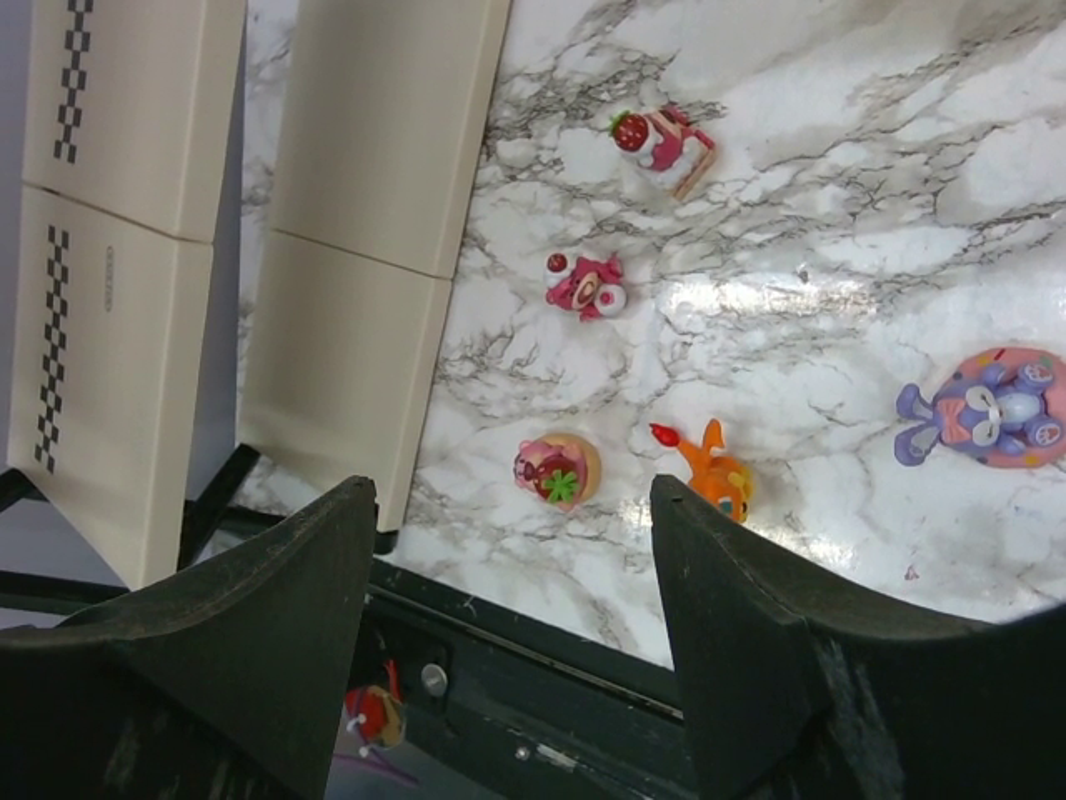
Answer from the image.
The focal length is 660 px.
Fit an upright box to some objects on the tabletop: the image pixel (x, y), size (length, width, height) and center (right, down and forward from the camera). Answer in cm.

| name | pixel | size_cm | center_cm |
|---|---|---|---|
| strawberry tart toy | [673, 154] | [5.7, 3.9, 6.9] | [8.1, -16.0, 40.8] |
| pink toy figurine | [592, 289] | [3.9, 3.7, 6.3] | [3.8, -7.6, 44.6] |
| strawberry tart toy | [563, 470] | [5.7, 4.6, 5.6] | [1.5, 4.8, 47.4] |

